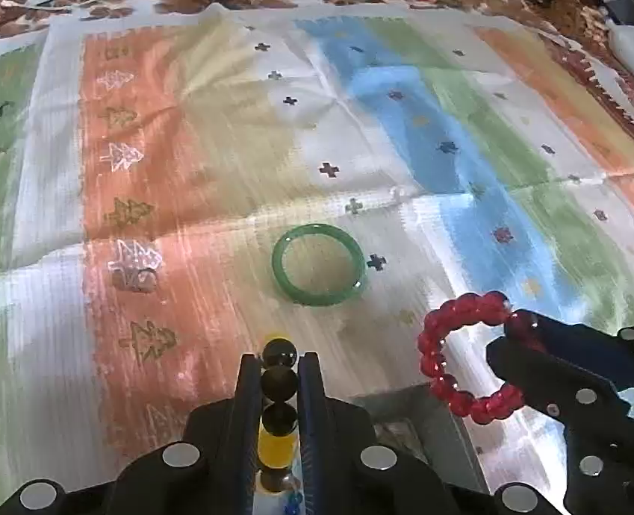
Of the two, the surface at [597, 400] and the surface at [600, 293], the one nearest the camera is the surface at [597, 400].
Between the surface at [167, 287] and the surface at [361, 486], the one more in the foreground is the surface at [361, 486].
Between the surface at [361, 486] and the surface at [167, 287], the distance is 0.285 m.
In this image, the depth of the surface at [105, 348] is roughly 0.288 m.
